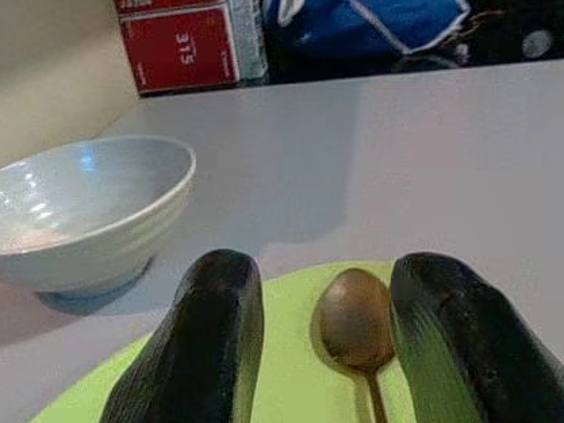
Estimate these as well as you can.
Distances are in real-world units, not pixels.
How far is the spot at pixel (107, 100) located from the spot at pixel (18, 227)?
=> Roughly 0.385 m in a straight line.
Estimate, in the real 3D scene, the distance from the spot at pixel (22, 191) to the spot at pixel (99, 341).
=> About 0.138 m, straight-line.
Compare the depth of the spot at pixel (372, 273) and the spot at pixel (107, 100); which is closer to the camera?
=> The spot at pixel (372, 273), by the look of it.
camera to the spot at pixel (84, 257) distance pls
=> Roughly 0.271 m from the viewpoint.
